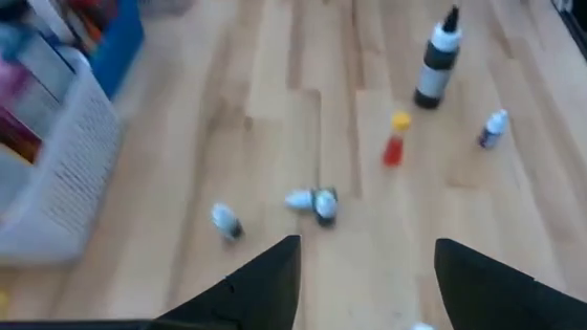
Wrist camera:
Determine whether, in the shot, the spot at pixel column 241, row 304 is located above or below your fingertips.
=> In the shot, the spot at pixel column 241, row 304 is below the fingertips.
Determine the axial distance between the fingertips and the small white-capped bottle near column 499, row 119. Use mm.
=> I'd say 256 mm.
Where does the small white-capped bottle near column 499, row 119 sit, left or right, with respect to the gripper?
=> Hmm, right.
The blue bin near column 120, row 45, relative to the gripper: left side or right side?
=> My answer: left.
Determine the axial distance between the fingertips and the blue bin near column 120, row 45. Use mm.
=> Looks like 341 mm.
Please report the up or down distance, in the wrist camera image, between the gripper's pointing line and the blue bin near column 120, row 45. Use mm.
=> Nudge it 83 mm up.
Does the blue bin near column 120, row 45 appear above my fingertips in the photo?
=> Yes.
